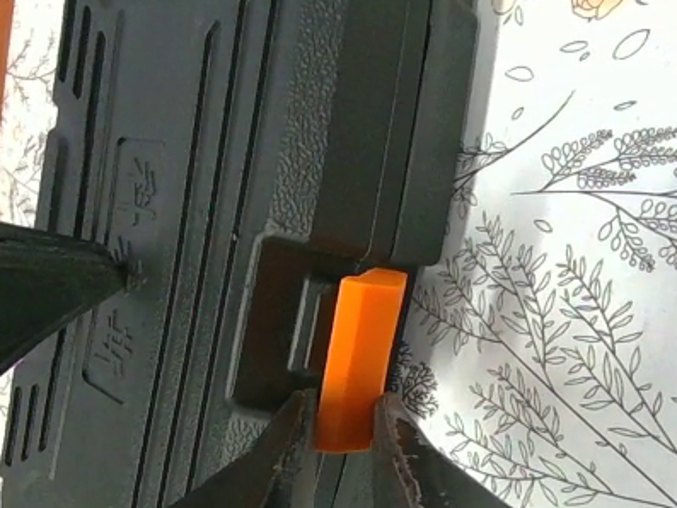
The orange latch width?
1.4 cm
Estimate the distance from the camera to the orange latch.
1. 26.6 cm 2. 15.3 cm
2
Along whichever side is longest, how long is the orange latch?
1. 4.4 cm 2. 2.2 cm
1
